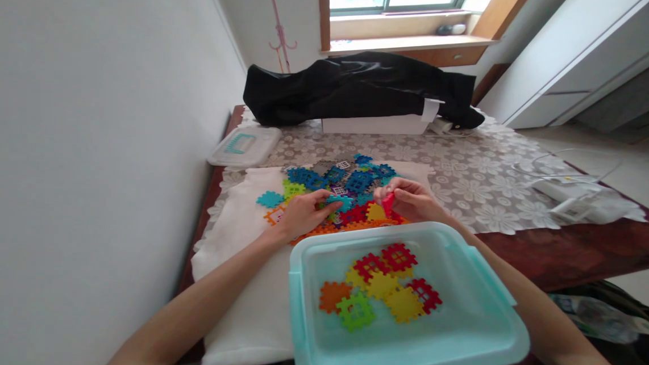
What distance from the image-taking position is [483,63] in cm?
171.0

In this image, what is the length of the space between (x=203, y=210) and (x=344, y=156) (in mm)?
403

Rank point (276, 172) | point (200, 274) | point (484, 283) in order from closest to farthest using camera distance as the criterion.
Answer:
point (484, 283), point (200, 274), point (276, 172)

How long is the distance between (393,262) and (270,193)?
1.057ft

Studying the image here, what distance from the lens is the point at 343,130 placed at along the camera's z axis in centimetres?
63.0

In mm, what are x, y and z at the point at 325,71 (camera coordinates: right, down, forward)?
(4, -403, 486)

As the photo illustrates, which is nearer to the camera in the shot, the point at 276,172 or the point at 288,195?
the point at 288,195

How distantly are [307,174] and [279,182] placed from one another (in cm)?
7.8

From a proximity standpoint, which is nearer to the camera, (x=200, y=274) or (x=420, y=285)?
(x=420, y=285)

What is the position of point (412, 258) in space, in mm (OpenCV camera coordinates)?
(162, 185, 332)

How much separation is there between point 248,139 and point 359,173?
410mm

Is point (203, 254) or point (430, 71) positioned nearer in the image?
point (203, 254)

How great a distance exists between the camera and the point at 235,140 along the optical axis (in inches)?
23.64

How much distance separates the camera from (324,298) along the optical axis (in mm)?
298

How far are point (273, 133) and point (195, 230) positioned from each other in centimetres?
43.8

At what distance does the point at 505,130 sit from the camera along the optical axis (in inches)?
25.04

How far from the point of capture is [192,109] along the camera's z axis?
0.60 metres

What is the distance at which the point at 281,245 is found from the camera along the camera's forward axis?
0.32 meters

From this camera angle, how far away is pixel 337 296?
0.30 metres

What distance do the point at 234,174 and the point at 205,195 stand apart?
103 millimetres

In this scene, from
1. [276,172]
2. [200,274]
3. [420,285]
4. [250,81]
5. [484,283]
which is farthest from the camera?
[250,81]

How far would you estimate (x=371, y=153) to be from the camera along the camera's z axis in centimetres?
55.7

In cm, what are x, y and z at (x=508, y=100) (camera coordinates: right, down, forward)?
(174.7, -103.9, 166.1)
